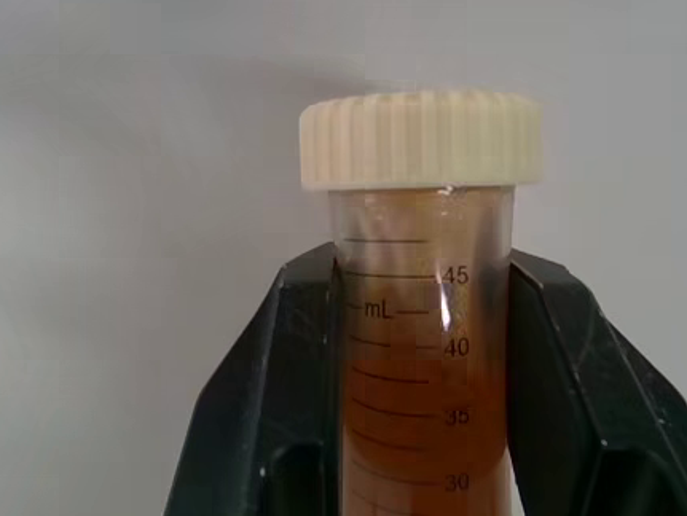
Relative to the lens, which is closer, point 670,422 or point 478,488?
point 670,422

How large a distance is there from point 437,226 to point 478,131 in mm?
13

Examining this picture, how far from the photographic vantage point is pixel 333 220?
0.088 m

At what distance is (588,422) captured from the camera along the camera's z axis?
0.062m

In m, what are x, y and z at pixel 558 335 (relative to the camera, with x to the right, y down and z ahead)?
(0.025, 0.009, 0.071)

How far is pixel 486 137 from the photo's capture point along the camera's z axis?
0.248ft

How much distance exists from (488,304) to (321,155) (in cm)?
2.9

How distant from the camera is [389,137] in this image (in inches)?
2.96

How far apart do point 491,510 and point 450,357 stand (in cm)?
2.3

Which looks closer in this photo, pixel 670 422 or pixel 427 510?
pixel 670 422

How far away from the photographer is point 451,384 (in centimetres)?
8.2

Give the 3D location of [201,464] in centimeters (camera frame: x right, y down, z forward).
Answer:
(-1.4, 2.0, 6.1)

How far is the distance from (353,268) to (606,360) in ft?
0.110

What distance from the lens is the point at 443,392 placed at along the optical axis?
8.2cm

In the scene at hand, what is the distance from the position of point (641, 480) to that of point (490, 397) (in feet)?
0.084

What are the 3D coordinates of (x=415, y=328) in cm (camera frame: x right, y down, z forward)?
(0.9, 0.9, 8.1)

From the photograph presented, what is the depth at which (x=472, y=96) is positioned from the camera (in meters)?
0.075

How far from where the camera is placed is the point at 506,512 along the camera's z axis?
0.290 feet

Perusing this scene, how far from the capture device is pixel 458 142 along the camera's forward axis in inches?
2.95
